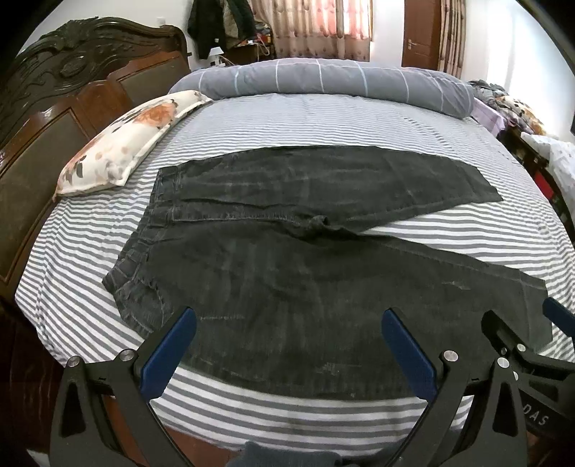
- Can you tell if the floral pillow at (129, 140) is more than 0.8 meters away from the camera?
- no
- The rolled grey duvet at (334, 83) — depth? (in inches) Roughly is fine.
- approx. 30 inches
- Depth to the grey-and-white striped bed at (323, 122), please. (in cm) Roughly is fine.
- approx. 57 centimeters
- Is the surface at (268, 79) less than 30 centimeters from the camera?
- no
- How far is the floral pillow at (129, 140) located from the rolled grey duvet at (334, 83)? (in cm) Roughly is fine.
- approx. 82 centimeters
